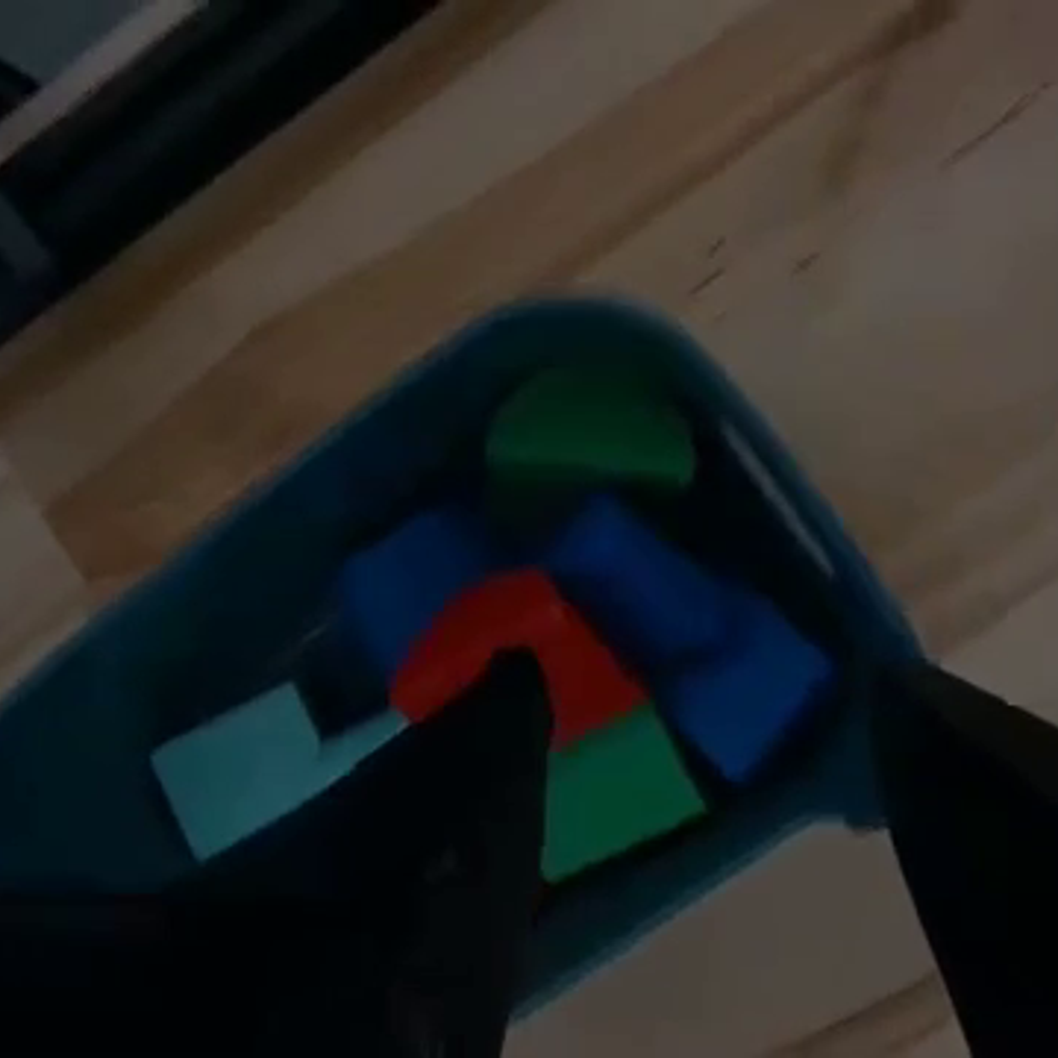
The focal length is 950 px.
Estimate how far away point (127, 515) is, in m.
0.22
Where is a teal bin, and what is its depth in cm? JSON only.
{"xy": [66, 824], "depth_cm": 17.9}
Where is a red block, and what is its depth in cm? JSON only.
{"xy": [509, 612], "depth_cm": 17.1}
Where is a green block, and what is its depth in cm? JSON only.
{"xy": [621, 794], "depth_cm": 18.4}
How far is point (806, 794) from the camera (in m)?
0.17
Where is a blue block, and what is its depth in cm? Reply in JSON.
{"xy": [739, 700], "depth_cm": 17.9}
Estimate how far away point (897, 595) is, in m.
0.20
